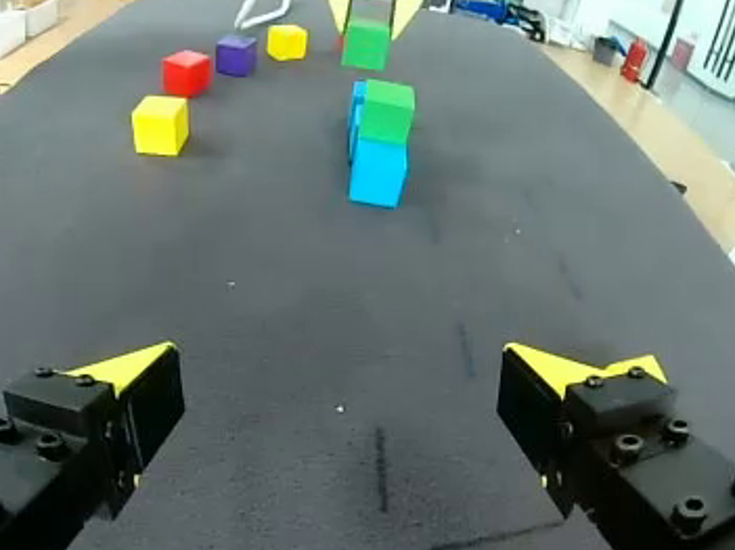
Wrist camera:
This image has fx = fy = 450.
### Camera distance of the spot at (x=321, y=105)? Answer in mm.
about 349 millimetres

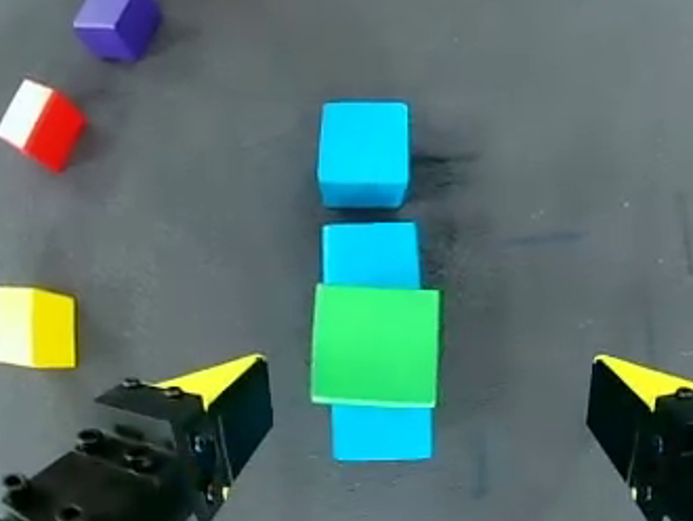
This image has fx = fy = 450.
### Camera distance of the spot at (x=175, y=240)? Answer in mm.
about 174 millimetres

